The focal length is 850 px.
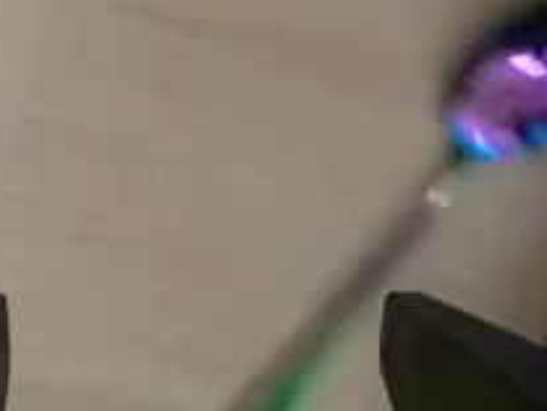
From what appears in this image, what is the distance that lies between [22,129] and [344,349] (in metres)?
0.092

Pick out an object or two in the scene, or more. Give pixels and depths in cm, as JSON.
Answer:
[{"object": "iridescent spoon", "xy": [451, 176], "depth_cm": 19.8}]

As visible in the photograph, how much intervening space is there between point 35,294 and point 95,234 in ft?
0.071

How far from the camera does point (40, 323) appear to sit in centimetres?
20.1

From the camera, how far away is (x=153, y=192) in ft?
0.634

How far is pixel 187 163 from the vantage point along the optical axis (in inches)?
7.55

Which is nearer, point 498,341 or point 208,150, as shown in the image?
point 498,341

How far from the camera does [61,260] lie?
0.196 meters

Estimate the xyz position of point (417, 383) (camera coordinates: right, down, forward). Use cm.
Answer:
(1.6, 2.0, 10.1)

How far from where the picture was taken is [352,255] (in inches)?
7.96

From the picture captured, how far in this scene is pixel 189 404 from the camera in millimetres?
211

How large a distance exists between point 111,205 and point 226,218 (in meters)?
0.027

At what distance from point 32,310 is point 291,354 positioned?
6.3 cm

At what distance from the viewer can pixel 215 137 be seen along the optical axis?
0.626ft

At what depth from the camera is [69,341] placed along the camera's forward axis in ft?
0.666

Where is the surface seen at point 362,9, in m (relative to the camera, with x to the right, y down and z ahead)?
(0.018, -0.042, 0.185)

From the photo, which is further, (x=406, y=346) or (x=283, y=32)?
(x=283, y=32)

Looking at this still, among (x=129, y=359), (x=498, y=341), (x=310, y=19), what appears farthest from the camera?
(x=129, y=359)
